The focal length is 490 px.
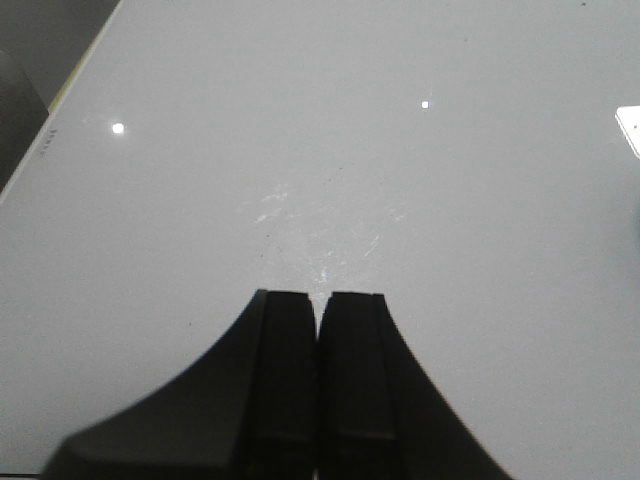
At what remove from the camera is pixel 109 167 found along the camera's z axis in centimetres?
47.9

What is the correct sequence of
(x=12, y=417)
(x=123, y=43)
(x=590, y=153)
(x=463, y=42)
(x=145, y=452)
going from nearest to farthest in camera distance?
(x=145, y=452)
(x=12, y=417)
(x=590, y=153)
(x=463, y=42)
(x=123, y=43)

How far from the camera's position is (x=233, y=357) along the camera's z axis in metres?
0.085

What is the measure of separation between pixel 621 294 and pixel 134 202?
39.4cm

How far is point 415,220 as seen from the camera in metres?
0.399

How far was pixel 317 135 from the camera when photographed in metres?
0.482

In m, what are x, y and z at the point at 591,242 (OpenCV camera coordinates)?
(0.202, 0.018, 0.370)

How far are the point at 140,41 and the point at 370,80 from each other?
1.038ft

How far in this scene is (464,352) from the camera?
0.322 meters

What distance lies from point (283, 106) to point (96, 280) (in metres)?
0.253

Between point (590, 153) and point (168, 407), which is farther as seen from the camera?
point (590, 153)

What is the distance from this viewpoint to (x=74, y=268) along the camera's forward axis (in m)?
0.398

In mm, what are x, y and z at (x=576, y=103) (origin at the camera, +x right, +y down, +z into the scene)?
(246, -110, 477)

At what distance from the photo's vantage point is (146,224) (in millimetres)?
424

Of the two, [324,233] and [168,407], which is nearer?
[168,407]

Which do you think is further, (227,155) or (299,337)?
(227,155)

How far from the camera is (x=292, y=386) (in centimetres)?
8.2

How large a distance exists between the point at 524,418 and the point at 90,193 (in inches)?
15.65

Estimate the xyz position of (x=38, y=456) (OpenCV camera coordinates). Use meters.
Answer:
(-0.173, 0.146, 0.301)

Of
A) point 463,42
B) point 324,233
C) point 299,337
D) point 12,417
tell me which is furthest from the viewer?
point 463,42

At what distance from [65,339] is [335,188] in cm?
23.9

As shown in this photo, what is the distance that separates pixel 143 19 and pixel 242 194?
39.1 cm

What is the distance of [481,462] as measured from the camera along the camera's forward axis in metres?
0.067
